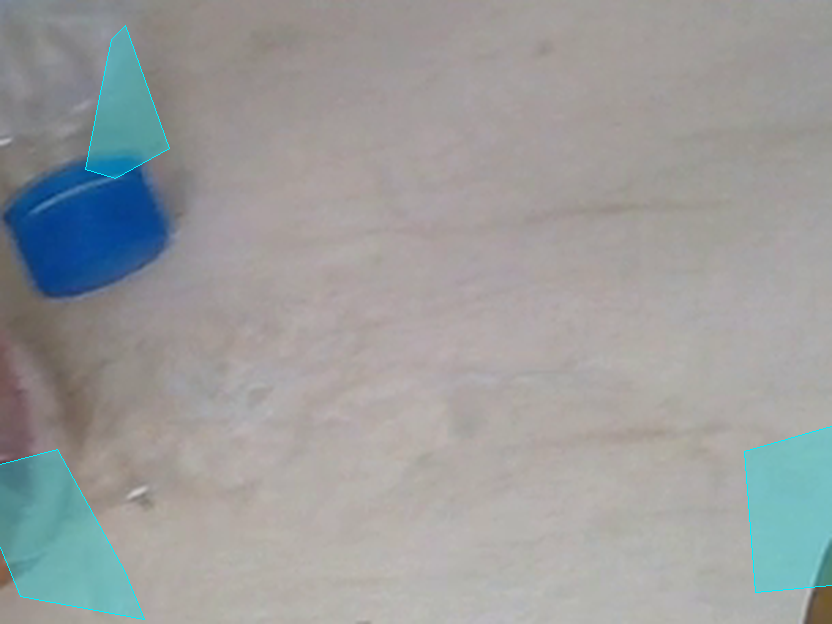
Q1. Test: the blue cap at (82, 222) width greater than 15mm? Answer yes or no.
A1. yes

